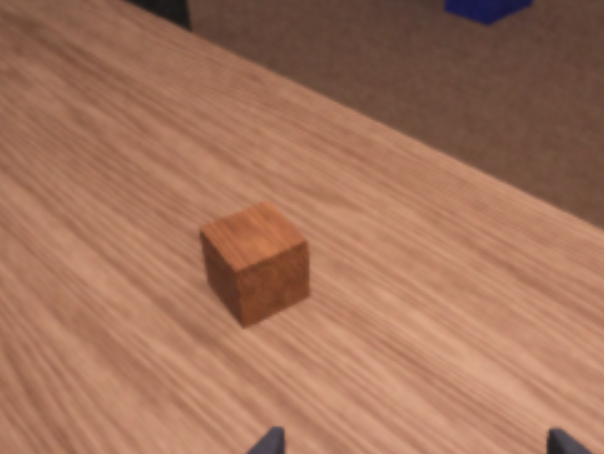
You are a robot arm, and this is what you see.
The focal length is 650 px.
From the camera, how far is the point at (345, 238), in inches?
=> About 18.6in
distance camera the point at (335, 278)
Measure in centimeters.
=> About 44.1cm
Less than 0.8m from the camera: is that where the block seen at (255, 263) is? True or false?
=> True
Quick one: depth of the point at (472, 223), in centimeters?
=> About 48.2cm
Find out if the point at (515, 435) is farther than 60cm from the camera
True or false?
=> False
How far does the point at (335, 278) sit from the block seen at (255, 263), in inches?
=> About 3.1in
